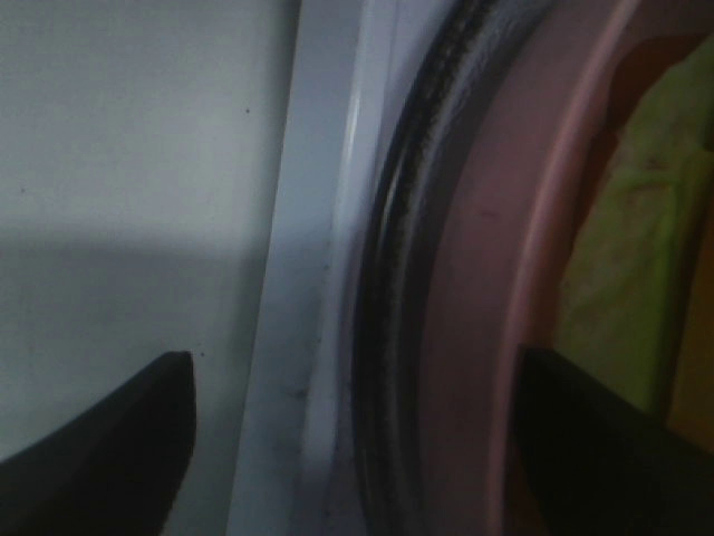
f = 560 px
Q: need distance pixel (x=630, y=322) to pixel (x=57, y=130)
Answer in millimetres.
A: Approx. 135mm
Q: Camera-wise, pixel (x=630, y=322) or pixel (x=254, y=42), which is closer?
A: Pixel (x=630, y=322)
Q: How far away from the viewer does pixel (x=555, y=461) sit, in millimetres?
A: Approx. 104mm
